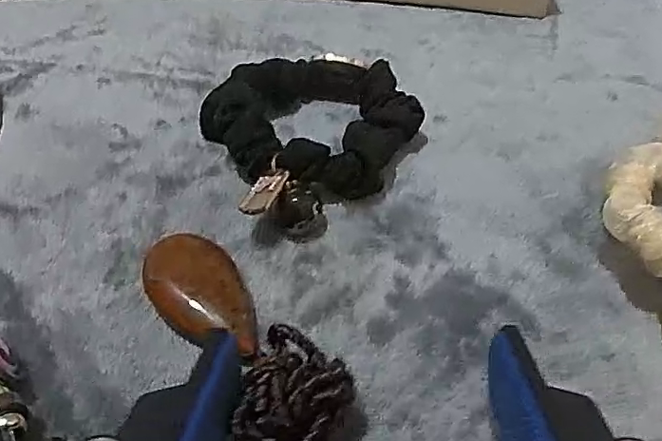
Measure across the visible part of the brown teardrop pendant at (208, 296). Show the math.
Physical size ≈ 2.2 cm
Opposite edges: (167, 323), (242, 275)
Apparent size = sqrt((242 - 167)^2 + (323 - 275)^2) = 89 px
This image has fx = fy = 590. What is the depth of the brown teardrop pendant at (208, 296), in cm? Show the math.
Distance from the camera = focal length * physical size / apparent size = 590 * 2.2 / 89 = 14.6 cm
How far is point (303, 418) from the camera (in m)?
0.113
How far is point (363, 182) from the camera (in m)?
0.169
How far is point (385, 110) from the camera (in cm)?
18.1
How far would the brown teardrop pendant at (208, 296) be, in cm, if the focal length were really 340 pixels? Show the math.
Distance from the camera = focal length * physical size / apparent size = 340 * 2.2 / 89 = 8.4 cm
